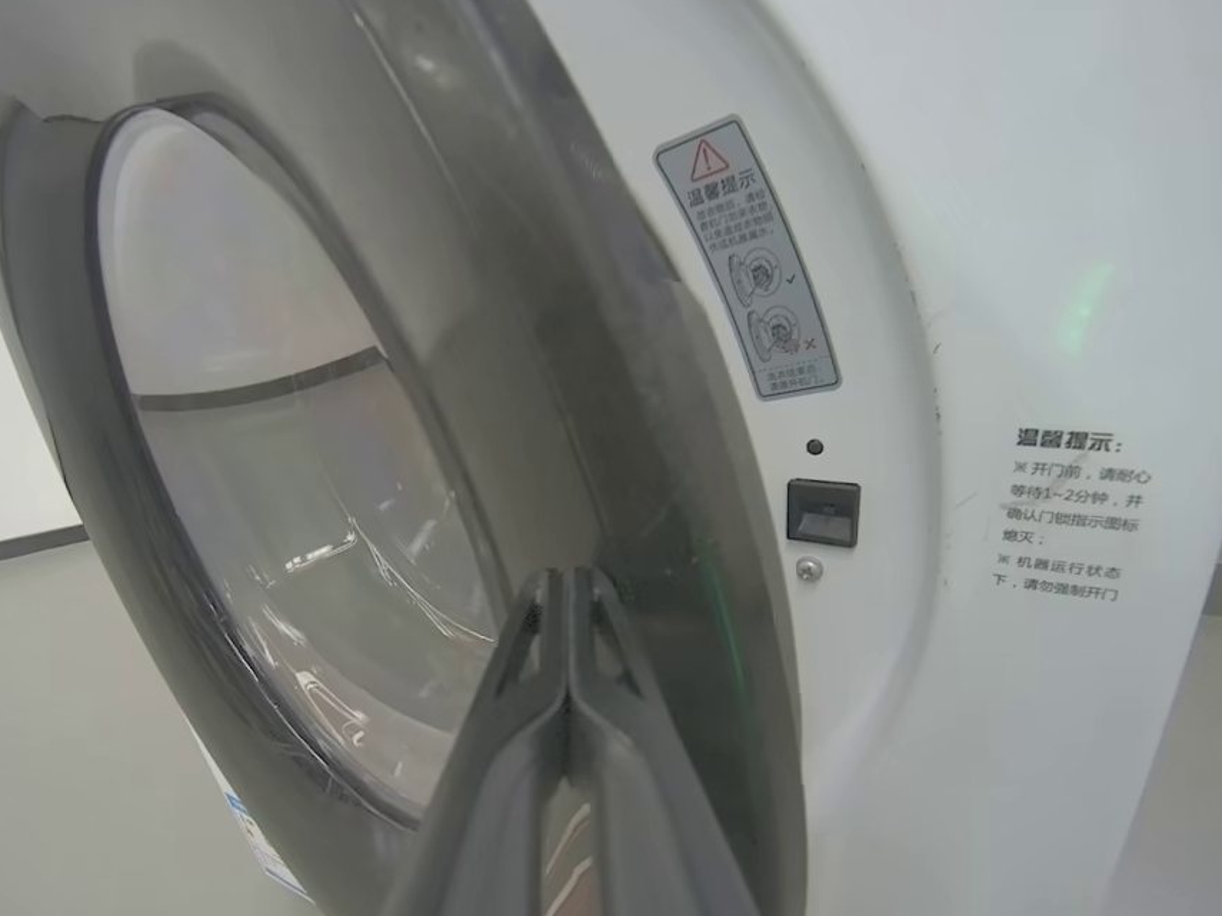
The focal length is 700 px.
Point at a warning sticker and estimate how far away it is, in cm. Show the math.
Position in the image: (712, 170)
Edges: (696, 133), (809, 391)
Apparent size = sqrt((809 - 696)**2 + (391 - 133)**2) = 282 px
Physical size ~ 8.9 cm
Distance = focal length * physical size / apparent size = 700 * 8.9 / 282 = 22.1 cm
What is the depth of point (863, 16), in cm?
16.9
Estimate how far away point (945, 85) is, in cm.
16.7
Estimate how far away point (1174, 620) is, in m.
0.187
